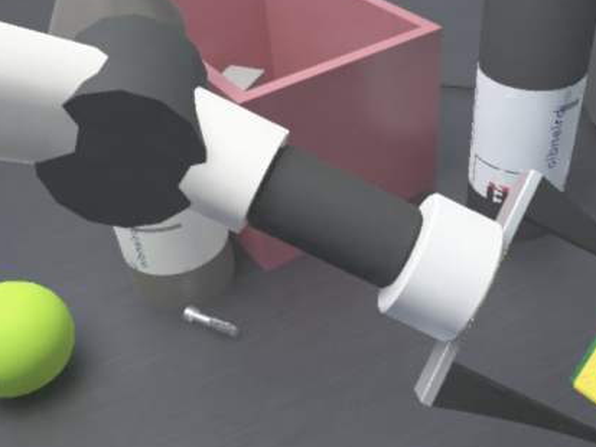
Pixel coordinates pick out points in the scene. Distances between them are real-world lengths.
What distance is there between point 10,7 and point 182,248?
793mm

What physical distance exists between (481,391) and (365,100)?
1.002ft

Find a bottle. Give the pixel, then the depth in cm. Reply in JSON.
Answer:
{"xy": [534, 45], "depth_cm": 48.5}

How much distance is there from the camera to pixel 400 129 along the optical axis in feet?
2.00

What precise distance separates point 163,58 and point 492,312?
1.147 feet

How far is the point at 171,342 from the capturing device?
554 mm

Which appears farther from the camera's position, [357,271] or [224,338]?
[224,338]

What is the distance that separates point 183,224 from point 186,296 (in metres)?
0.07

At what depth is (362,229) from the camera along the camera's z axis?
1.026 feet

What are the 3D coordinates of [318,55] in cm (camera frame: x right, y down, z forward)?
(2.2, -18.6, 74.8)

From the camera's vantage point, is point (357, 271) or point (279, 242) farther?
point (279, 242)

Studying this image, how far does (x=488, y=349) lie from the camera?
51.5 cm

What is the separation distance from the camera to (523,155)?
21.48 inches

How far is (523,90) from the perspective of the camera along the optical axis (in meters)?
0.51

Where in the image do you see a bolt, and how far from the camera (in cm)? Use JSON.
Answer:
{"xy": [209, 320], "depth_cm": 55.6}

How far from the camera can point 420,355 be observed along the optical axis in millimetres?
518

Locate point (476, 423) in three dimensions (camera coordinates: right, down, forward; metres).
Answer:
(0.125, 0.140, 0.467)

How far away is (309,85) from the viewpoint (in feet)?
1.72
